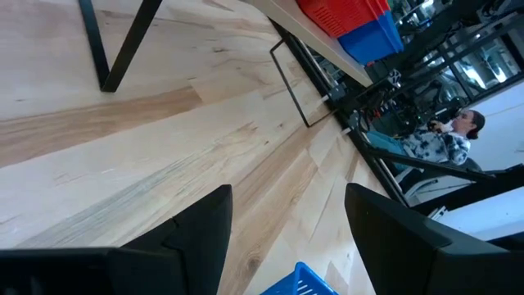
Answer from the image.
Along the tool axis, the red basket near [339, 15] sits beyond the tool tip by 26.0 centimeters.
I need to move sideways to line up with the red basket near [339, 15], and the move is 8.0 centimeters to the right.
The axial distance from the jaws to the blue basket near [372, 42] is 34.5 centimeters.
To grasp the blue basket near [372, 42], the jaws have to slide right.
